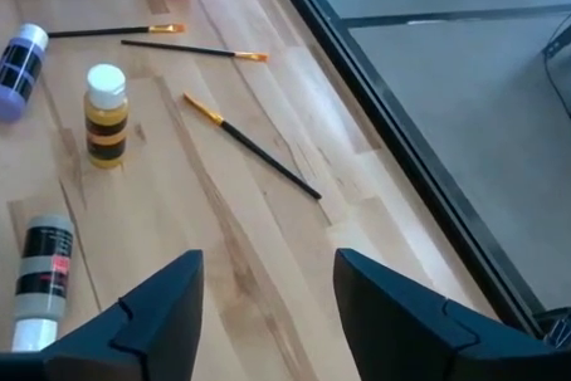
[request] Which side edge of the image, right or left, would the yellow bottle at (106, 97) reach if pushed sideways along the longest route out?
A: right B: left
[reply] A
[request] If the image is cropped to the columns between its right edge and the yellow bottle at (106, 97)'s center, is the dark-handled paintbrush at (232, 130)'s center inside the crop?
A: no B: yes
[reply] B
